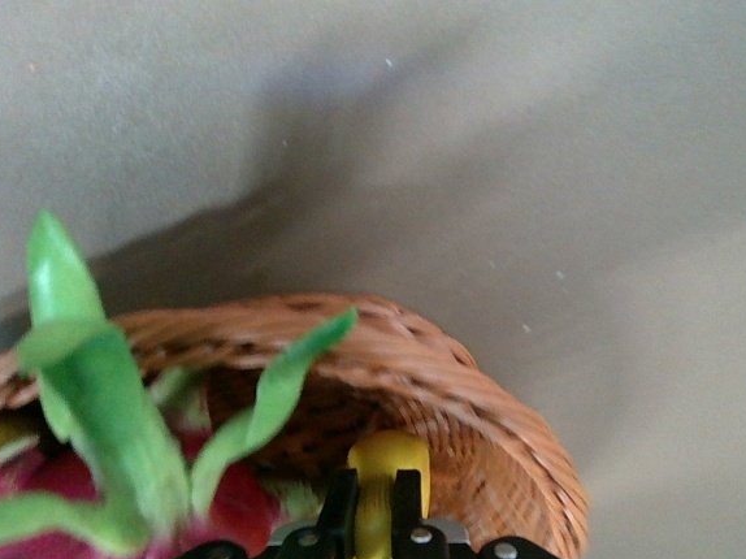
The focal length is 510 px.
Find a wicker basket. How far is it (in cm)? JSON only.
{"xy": [499, 441], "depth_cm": 16.4}
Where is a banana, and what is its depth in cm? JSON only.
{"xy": [381, 501], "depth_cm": 14.6}
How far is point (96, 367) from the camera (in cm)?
10.9
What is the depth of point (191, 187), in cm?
18.1
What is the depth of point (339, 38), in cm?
15.4
